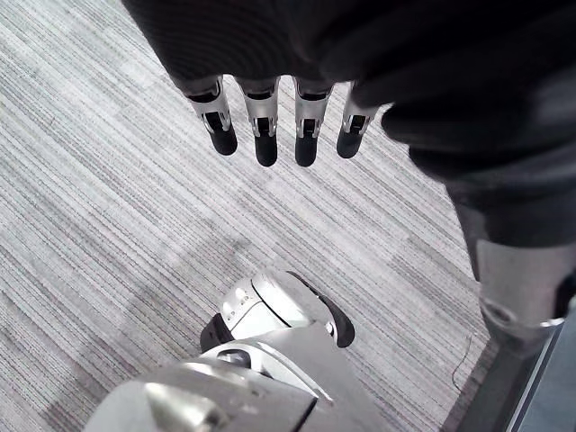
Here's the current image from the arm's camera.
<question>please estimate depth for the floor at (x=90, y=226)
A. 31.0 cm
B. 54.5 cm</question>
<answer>B.</answer>
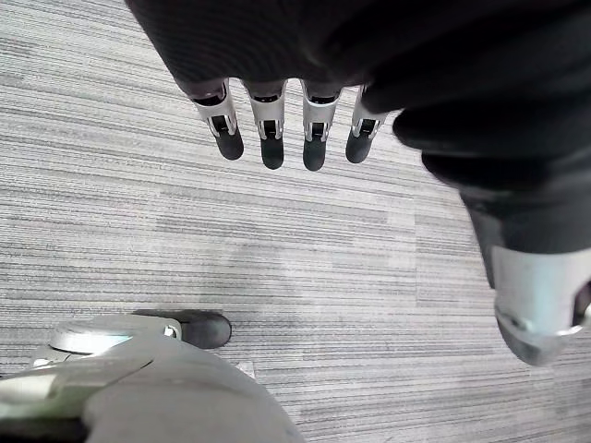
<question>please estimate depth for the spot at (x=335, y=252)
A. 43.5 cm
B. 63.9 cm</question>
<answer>B.</answer>
